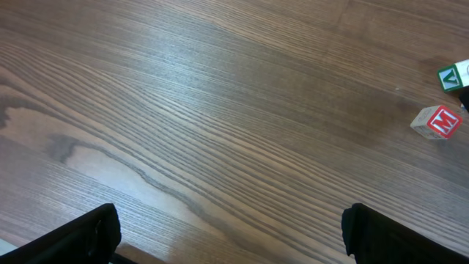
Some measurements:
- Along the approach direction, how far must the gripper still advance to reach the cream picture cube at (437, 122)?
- about 0.183 meters
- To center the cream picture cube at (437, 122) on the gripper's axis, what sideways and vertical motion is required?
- right 0.236 meters, then down 0.038 meters
